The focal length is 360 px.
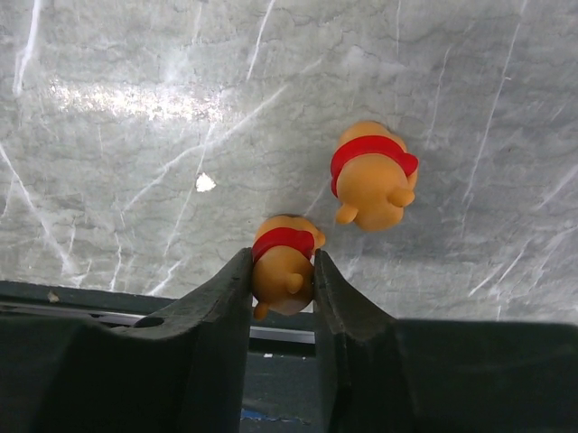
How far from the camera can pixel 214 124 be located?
14.5cm

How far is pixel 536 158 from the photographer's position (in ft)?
0.484

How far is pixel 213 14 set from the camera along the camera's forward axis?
0.411 ft

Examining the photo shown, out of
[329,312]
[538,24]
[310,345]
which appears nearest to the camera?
[329,312]

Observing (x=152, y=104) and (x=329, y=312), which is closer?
(x=329, y=312)

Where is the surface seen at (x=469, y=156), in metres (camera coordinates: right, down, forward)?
(0.073, -0.024, 0.148)

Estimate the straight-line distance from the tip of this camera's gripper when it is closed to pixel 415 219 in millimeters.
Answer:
65

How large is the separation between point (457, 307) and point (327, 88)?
5.33 inches

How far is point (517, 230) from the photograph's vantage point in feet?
0.543

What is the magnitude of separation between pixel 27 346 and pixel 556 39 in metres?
0.168

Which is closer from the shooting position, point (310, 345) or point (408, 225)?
point (408, 225)

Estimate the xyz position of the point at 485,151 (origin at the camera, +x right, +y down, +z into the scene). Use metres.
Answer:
(0.079, -0.026, 0.147)

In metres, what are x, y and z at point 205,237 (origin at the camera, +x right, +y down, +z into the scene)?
(-0.044, 0.011, 0.173)

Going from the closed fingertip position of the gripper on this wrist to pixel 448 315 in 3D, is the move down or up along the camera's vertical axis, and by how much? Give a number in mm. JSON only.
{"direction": "down", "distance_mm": 37}

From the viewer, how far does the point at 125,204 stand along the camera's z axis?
0.166 m

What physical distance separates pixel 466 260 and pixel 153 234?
15.5 cm

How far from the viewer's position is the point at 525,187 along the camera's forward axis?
0.507 feet

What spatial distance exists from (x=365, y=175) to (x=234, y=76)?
6.5 cm

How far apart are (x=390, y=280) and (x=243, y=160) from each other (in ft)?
0.316

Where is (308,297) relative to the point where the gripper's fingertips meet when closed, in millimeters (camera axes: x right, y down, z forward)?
(10, 11, -21)

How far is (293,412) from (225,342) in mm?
190

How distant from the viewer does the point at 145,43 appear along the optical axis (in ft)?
0.428

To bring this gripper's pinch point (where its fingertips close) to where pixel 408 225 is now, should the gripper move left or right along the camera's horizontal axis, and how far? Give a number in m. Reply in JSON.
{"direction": "right", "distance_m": 0.058}

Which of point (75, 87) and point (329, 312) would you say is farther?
point (75, 87)

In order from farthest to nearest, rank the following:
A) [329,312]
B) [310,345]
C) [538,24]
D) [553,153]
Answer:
[310,345]
[553,153]
[538,24]
[329,312]

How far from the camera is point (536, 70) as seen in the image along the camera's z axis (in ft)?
0.429

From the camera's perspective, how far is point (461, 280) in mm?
182
